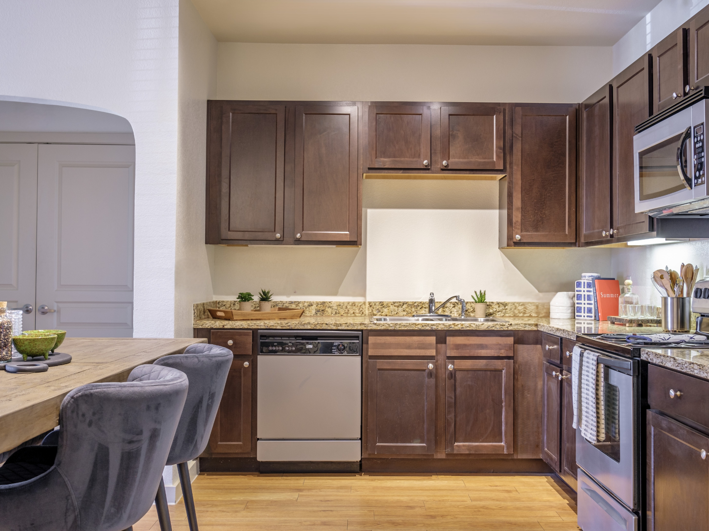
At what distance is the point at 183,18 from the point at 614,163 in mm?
2495

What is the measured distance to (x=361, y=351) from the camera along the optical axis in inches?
120

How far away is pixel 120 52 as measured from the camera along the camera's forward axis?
2.87 m

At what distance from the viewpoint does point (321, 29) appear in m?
3.43

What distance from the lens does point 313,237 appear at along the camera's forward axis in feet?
10.9

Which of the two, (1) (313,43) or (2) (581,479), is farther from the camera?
(1) (313,43)

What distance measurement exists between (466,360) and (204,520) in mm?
1610

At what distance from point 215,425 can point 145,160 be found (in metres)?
1.55

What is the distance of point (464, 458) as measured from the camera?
10.1 feet

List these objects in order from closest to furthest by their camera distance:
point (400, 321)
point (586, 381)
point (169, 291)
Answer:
1. point (586, 381)
2. point (169, 291)
3. point (400, 321)

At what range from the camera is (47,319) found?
12.5 ft

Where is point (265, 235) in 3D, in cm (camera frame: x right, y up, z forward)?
(-56, 19, 334)

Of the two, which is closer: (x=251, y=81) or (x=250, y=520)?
(x=250, y=520)

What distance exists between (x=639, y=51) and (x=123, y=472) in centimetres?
359

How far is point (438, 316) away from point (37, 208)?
116 inches

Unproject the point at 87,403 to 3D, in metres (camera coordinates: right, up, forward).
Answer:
(-0.56, -0.29, 1.10)

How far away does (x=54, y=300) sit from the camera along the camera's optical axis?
149 inches

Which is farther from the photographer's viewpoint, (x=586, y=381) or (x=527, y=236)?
(x=527, y=236)

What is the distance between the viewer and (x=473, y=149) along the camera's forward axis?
3315 mm

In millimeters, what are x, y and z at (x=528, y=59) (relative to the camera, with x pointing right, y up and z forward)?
(1222, 1444, 3651)

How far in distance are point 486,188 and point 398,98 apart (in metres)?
0.87

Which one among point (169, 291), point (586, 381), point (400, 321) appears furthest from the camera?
point (400, 321)

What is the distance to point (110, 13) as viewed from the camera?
287 cm
